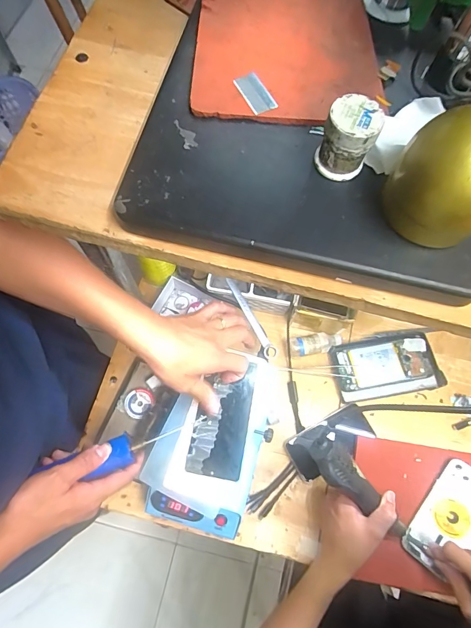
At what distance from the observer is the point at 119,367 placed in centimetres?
63.5

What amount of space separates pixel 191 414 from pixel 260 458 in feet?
0.568

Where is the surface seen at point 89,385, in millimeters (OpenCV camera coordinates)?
(-232, 114, 586)

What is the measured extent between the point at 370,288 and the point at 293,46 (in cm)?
20.8

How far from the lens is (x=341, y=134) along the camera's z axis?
0.225 m

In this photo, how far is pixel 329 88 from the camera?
0.283 metres

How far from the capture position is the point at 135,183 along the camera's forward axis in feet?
0.844

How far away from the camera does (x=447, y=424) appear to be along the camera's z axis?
602mm

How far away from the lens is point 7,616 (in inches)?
42.61

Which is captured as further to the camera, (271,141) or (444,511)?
(444,511)

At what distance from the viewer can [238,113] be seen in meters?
0.276

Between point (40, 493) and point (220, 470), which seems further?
point (220, 470)

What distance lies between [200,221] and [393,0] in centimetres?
25.4

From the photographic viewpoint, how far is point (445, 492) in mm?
550

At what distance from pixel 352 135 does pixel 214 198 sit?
0.319 feet

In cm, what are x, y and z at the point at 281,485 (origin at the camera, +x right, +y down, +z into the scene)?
(7.2, 26.6, 57.2)

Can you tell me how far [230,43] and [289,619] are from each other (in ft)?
2.174

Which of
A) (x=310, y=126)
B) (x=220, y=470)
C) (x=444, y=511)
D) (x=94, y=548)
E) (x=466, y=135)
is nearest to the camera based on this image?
(x=466, y=135)

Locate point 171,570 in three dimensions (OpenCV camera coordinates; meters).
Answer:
(-0.195, 0.781, 1.124)

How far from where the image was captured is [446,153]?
0.198m

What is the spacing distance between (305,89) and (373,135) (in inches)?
3.65

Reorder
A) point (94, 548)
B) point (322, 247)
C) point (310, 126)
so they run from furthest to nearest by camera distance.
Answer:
1. point (94, 548)
2. point (310, 126)
3. point (322, 247)

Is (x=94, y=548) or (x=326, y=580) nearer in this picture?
(x=326, y=580)
